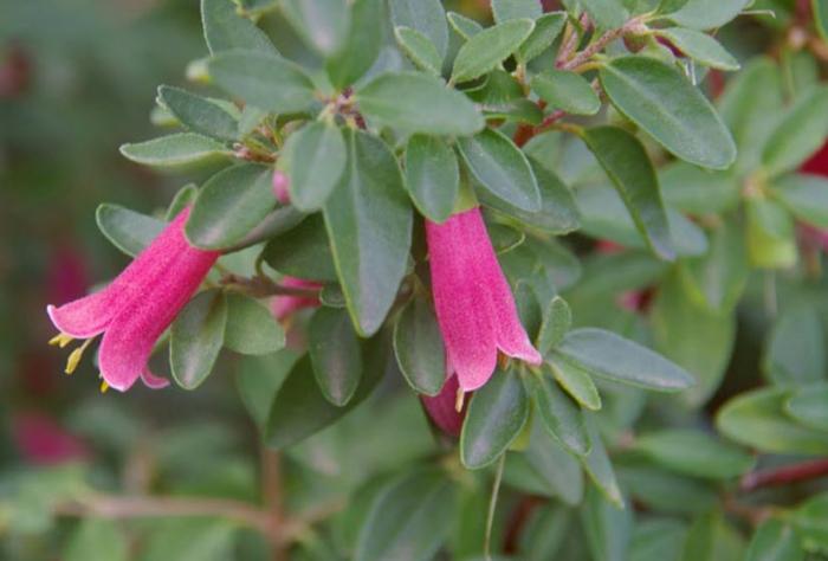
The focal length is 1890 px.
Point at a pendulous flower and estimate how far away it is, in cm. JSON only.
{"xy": [473, 301], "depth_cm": 24.7}
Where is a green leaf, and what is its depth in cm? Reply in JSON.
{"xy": [369, 230], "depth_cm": 23.3}
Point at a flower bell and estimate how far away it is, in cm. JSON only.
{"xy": [136, 308], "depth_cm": 25.2}
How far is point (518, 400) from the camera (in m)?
0.261
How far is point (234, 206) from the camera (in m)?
0.241
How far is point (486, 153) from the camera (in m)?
0.246
